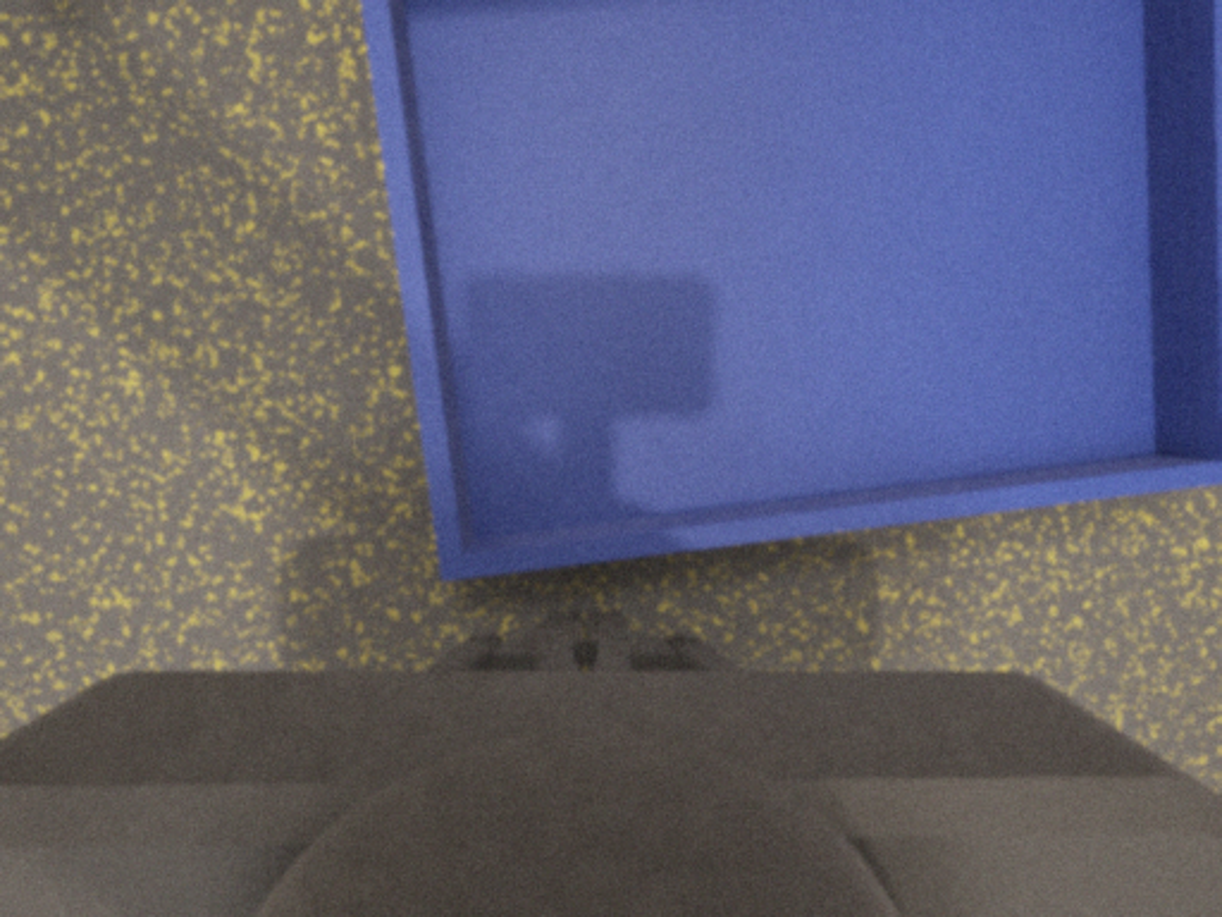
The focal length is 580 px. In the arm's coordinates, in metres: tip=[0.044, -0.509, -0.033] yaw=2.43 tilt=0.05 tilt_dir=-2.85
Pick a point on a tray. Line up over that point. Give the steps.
Tray: pixel (798, 263)
Where the gripper would land: (584, 640)
Offset right in the image ≈ 0.055 m
Offset up in the image ≈ 0.102 m
Image right, in the arm's axes = (cos(yaw), sin(yaw)) = (cos(2.43), sin(2.43)) = (-0.757, 0.653)
Image up, in the arm's axes = (-sin(yaw), cos(yaw)) = (-0.653, -0.757)
Move = offset right * image right + offset up * image up = 0.055 * (-0.757, 0.653) + 0.102 * (-0.653, -0.757) = (-0.108, -0.041) m
Target = tip + move = (0.044, -0.509) + (-0.108, -0.041) = (-0.064, -0.550) m
Length of the move = sqrt((-0.108)^2 + (-0.041)^2) = 0.116 m
Already lined up (within 0.02 m)? 0.116 >= 0.02, so no
